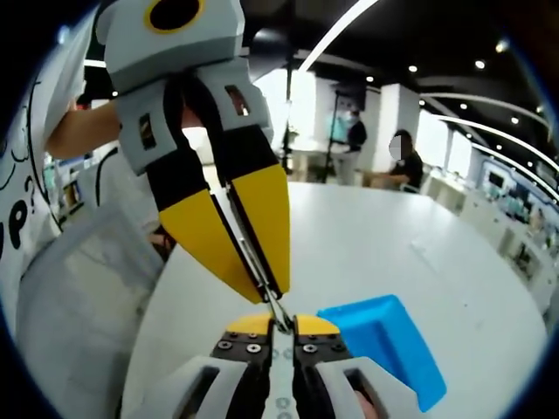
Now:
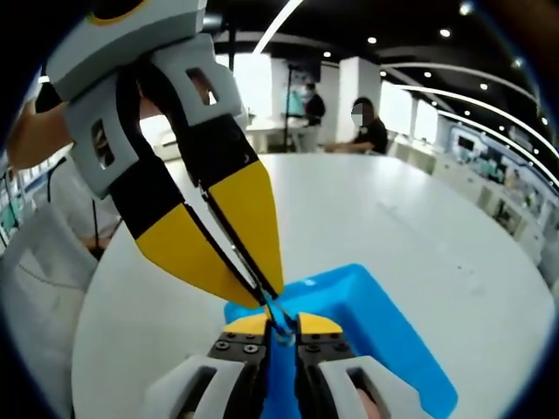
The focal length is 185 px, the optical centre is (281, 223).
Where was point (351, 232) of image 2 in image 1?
[385, 266]
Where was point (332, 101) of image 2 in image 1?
[372, 127]
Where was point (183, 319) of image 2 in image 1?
hidden
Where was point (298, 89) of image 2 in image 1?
[343, 115]
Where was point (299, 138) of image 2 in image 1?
[339, 163]
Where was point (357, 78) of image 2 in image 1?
[397, 105]
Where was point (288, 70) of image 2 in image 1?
[335, 95]
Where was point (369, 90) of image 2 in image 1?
[408, 119]
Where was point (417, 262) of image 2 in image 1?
[431, 295]
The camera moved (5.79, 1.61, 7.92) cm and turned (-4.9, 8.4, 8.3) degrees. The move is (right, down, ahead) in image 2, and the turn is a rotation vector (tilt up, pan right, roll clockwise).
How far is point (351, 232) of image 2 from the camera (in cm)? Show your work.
In image 1: (385, 266)
Lens distortion: too large to triangulate
Depth by eye ≈ 28.6 cm
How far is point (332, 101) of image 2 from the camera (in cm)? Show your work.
In image 1: (372, 127)
Lens distortion: too large to triangulate
Depth by eye ≈ 316.4 cm
